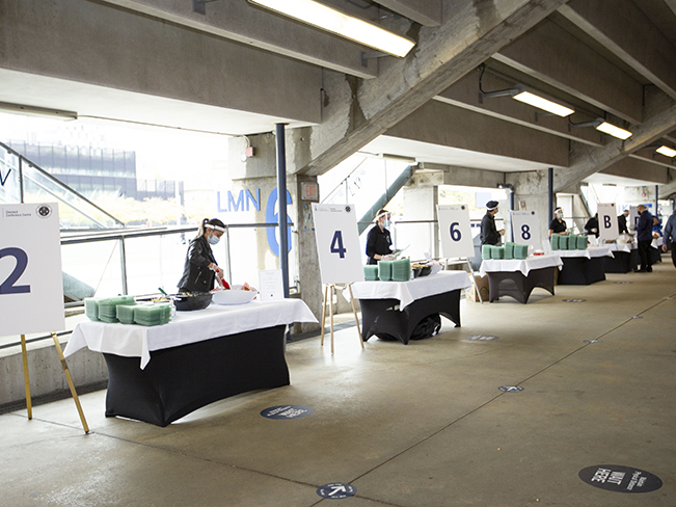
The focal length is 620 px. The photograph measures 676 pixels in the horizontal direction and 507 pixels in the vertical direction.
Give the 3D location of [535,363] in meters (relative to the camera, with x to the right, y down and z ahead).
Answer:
(1.93, 1.07, 6.08)

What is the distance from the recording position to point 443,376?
222 inches

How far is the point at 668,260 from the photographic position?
783 inches

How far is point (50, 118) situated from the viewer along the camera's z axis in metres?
6.18

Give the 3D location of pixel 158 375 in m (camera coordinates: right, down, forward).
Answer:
(-1.28, 0.87, 4.36)

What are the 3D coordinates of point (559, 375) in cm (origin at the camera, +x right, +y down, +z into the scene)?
(198, 109, 557)

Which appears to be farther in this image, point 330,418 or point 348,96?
point 348,96

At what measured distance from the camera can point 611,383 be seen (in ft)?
17.2

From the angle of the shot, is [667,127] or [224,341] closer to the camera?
[224,341]

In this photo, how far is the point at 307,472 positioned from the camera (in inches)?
139

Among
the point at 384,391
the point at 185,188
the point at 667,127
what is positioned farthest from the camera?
the point at 185,188

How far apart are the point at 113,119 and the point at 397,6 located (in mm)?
3390

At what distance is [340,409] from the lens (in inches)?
185

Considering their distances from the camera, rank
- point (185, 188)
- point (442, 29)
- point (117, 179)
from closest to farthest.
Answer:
point (442, 29) < point (117, 179) < point (185, 188)

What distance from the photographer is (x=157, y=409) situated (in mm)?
4413

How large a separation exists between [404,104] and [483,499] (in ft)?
17.4

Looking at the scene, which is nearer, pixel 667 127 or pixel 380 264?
pixel 380 264

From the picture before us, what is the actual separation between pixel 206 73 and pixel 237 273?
353 centimetres

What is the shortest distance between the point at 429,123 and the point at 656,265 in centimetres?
1115

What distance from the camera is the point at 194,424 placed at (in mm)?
4466

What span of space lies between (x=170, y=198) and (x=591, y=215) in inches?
698

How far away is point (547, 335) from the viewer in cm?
751

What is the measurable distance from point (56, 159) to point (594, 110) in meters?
11.4
